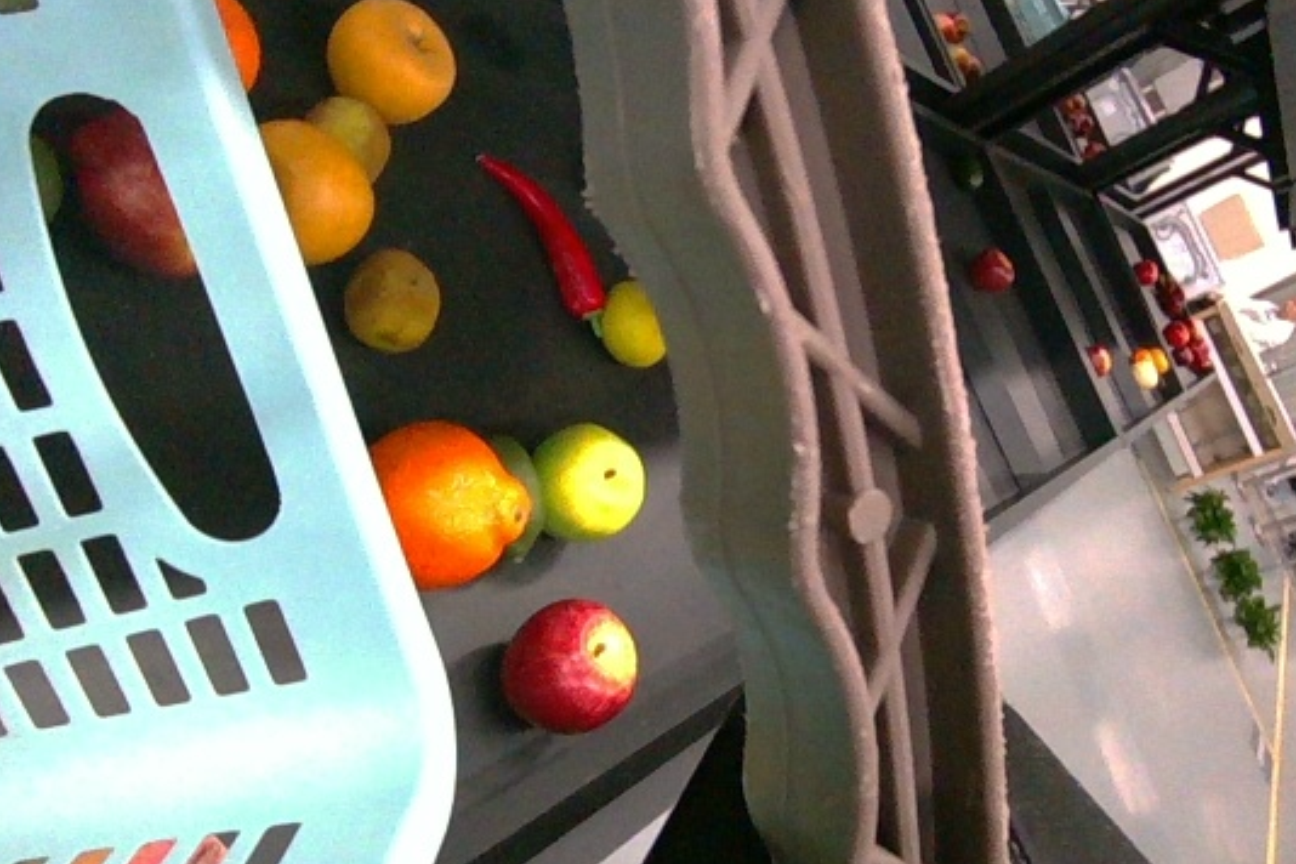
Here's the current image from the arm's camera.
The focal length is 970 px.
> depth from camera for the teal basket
~9.0 in
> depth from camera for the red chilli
~28.9 in
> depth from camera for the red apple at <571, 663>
~21.8 in
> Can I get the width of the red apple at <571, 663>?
~3.0 in
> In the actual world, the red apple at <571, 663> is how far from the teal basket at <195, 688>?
~13.0 in
